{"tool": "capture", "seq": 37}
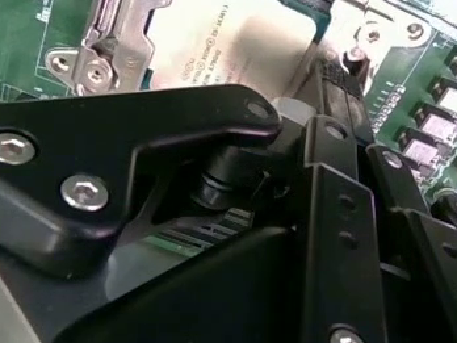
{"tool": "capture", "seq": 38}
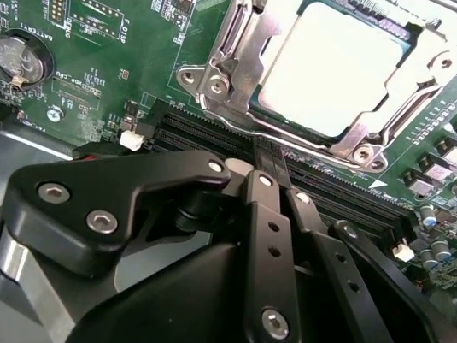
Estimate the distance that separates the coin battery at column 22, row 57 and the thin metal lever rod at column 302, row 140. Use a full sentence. The coin battery at column 22, row 57 and the thin metal lever rod at column 302, row 140 are 121 millimeters apart.
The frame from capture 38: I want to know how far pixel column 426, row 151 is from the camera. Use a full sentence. The scene depth at pixel column 426, row 151 is 148 millimeters.
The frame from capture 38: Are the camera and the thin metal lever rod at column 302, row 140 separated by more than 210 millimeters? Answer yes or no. No.
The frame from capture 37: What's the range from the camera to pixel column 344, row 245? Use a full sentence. Pixel column 344, row 245 has a depth from the camera of 84 millimeters.
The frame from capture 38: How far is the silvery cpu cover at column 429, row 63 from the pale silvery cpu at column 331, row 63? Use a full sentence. From the silvery cpu cover at column 429, row 63 to the pale silvery cpu at column 331, row 63 it is 34 millimeters.
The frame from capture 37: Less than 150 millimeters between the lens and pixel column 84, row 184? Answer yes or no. Yes.
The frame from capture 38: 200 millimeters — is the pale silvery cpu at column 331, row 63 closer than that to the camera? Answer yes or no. Yes.
